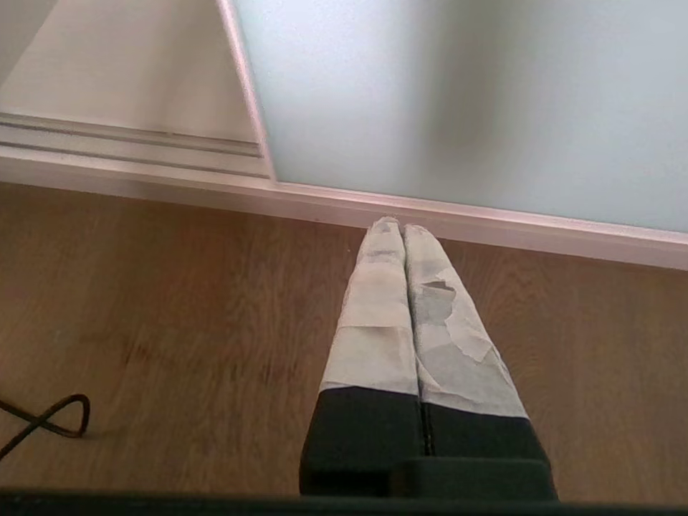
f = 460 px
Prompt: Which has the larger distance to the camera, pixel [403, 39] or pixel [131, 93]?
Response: pixel [131, 93]

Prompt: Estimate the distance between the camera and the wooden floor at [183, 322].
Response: 71.7 cm

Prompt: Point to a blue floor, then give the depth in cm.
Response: not in this picture

